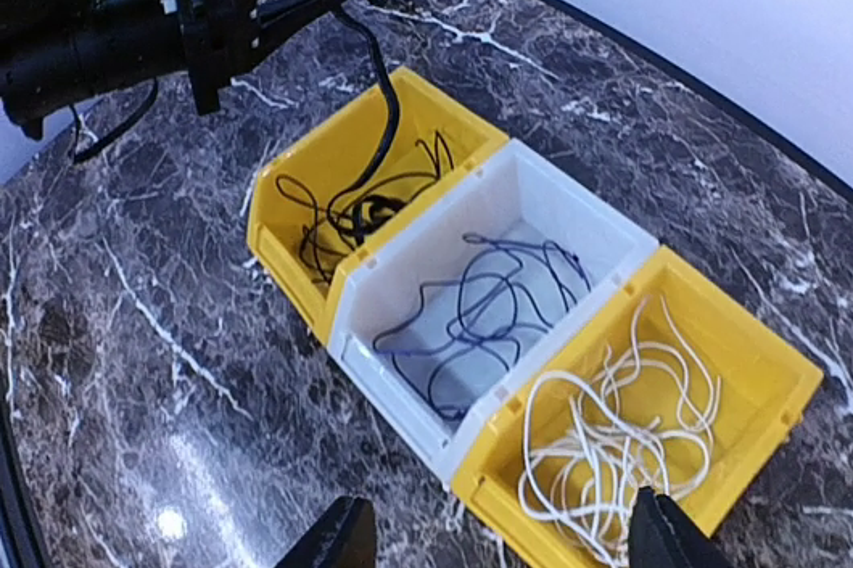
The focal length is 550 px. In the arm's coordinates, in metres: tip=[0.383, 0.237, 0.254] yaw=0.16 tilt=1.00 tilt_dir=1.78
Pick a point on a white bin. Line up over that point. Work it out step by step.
White bin: at (556, 179)
Where the gripper would land: (529, 542)
Gap right in the picture ≈ 0.021 m
Gap up in the picture ≈ 0.207 m
Picture right, in the arm's axes = (cos(yaw), sin(yaw)) = (cos(0.16), sin(0.16)) = (0.987, 0.159)
Picture up, in the arm's axes = (-sin(yaw), cos(yaw)) = (-0.159, 0.987)
Move = gap right · picture right + gap up · picture up = 0.021 · (0.987, 0.159) + 0.207 · (-0.159, 0.987) = (-0.012, 0.208) m
New position = tip + move = (0.383, 0.237) + (-0.012, 0.208) = (0.371, 0.445) m
Length of the move = √((-0.012)² + 0.208²) = 0.208 m
Lined up already (within 0.02 m)? 0.208 ≥ 0.02, so no
